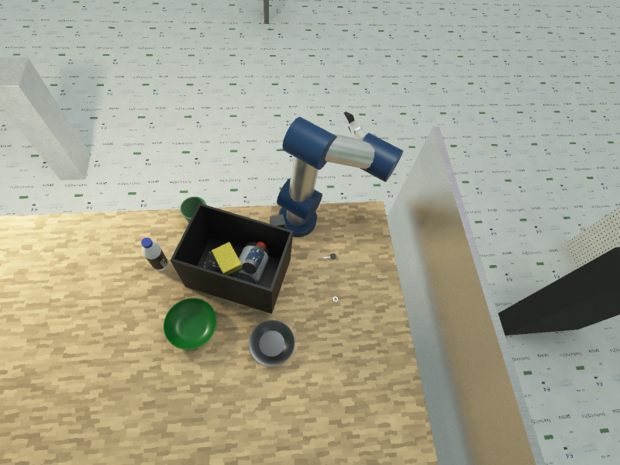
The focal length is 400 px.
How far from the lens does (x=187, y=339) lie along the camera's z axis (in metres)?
1.236

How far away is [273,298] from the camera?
4.009 ft

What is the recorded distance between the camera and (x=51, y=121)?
211.6 centimetres

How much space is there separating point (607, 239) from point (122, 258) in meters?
2.479

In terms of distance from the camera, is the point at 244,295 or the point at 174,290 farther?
the point at 174,290

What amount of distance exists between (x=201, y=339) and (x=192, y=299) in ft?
0.422

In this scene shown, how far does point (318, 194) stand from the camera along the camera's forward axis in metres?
1.293

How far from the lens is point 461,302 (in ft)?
3.521

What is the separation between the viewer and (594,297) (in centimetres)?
166.3

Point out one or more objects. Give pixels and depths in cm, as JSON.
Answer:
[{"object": "sponge", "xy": [227, 259], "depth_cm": 120.5}, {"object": "bottle", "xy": [254, 258], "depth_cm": 118.5}, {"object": "plate", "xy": [271, 342], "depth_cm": 125.4}]

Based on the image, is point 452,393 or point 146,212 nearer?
point 452,393

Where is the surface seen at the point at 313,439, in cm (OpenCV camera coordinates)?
(1.0, 59.1, 114.4)

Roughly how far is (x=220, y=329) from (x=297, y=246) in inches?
15.14

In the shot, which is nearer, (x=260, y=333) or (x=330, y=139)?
(x=330, y=139)

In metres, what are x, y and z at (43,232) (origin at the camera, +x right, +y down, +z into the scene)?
(-0.911, -0.001, 1.365)

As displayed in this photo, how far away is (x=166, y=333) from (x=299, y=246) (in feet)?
1.696

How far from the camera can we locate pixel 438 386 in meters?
1.247

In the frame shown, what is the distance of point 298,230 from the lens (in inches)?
55.49
